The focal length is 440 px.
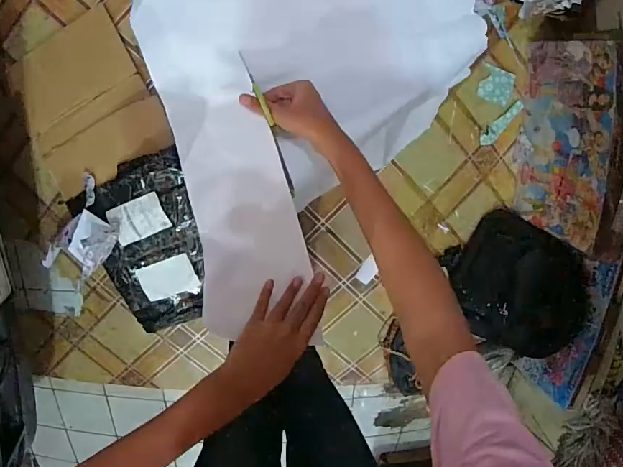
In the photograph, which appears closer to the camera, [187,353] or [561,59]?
[561,59]

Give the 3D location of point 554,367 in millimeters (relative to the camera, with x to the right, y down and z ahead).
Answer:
(781, 425, 1191)

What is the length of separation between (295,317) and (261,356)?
60mm

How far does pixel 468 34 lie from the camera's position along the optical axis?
59.4 centimetres

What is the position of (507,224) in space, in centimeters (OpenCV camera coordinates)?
(57.6, -1.4, 120.0)

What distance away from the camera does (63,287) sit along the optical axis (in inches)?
44.60

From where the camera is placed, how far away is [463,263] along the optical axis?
126.8 cm

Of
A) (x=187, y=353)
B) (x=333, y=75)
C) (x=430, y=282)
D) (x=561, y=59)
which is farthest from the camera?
(x=187, y=353)

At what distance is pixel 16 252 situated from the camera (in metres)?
1.072

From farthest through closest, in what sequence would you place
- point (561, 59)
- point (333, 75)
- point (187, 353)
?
1. point (187, 353)
2. point (561, 59)
3. point (333, 75)

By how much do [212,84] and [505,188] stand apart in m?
0.972

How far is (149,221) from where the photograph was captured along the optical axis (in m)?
1.043

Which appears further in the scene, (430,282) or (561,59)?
(561,59)

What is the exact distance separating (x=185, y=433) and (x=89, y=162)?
33.66 inches

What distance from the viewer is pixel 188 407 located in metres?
0.386

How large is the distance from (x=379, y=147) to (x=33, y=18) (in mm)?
935

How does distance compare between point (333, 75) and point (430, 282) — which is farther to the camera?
point (333, 75)

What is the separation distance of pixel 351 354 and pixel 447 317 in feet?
3.165

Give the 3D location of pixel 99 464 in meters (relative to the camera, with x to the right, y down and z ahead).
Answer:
(-0.184, 0.223, 0.338)

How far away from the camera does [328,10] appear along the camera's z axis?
52.4cm

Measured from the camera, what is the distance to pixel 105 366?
124.9 centimetres

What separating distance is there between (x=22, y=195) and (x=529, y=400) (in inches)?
67.47

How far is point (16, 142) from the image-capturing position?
3.186 feet
